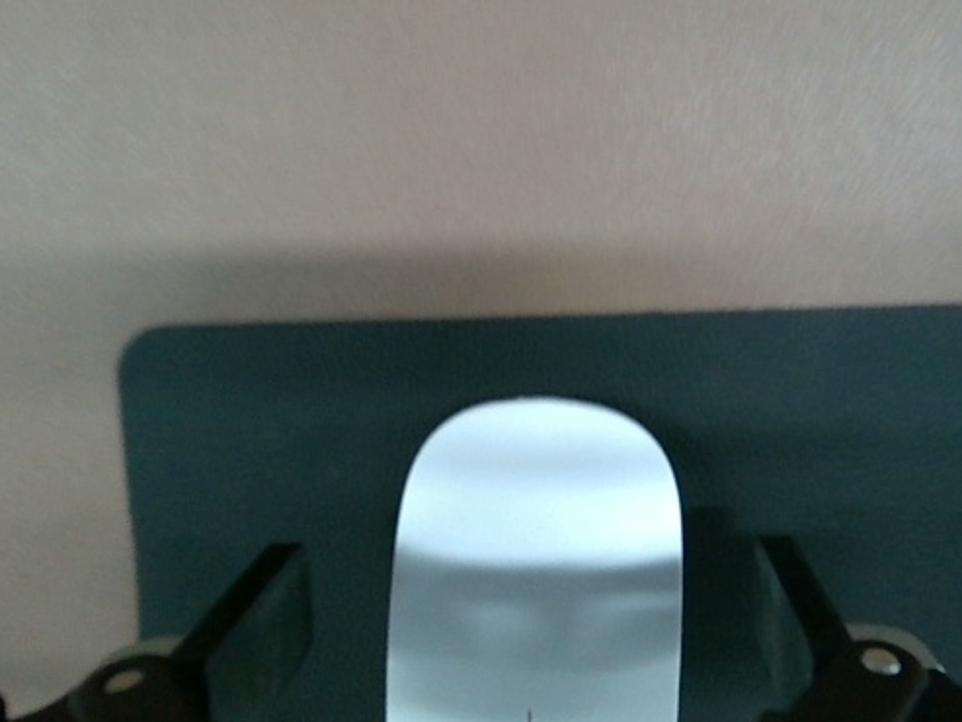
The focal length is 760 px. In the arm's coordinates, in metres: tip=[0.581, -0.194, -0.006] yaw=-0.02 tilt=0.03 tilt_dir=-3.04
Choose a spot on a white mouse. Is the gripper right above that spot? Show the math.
White mouse: at (539, 543)
Spot straight below the gripper: (536, 553)
Error right in the image: about 0.002 m
Error up in the image: about 0.008 m
Image right, in the arm's axes = (cos(yaw), sin(yaw)) = (cos(-0.02), sin(-0.02)) = (1.000, -0.020)
Image up, in the arm's axes = (-sin(yaw), cos(yaw)) = (0.020, 1.000)
Move = error right * image right + error up * image up = 0.002 * (1.000, -0.020) + 0.008 * (0.020, 1.000) = (0.002, 0.008) m
Target = tip + move = (0.581, -0.194) + (0.002, 0.008) = (0.583, -0.186) m
Distance to move = sqrt(0.002^2 + 0.008^2) = 0.008 m
Lined up (within 0.02 m)? 0.008 < 0.02, so yes
